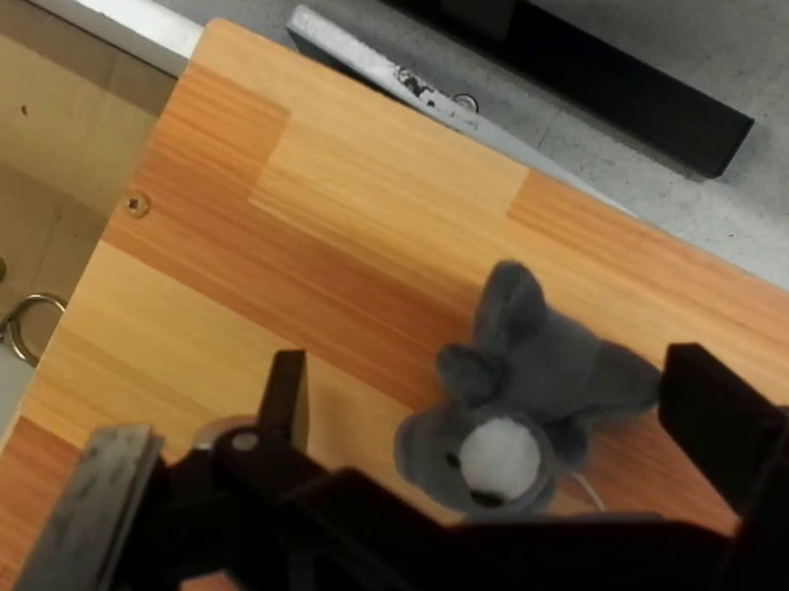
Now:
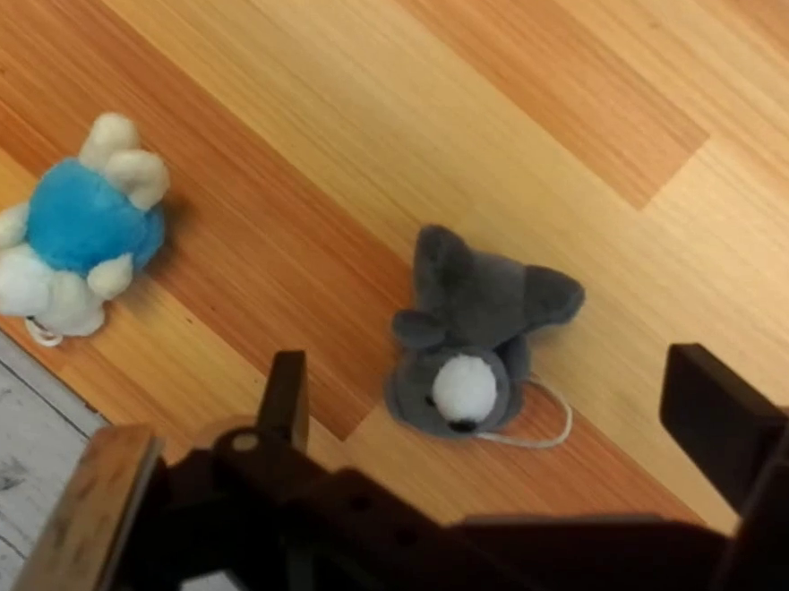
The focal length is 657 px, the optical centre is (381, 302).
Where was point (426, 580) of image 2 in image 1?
on the gripper
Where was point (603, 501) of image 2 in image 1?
out of view
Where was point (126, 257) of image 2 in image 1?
out of view
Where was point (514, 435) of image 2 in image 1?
out of view
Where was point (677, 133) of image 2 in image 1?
hidden
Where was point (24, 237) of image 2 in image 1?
out of view
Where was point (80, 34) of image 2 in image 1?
hidden
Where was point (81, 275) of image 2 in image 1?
out of view
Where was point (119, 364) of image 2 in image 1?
out of view
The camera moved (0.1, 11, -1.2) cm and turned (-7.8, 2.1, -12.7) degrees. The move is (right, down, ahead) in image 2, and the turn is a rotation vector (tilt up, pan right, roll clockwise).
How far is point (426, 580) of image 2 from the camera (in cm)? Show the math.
In image 1: it moves with the camera, so can't triangulate
Estimated depth ≈ 7.4 cm
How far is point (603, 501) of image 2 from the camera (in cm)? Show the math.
In image 1: out of view, so can't triangulate
Estimated depth ≈ 22.6 cm
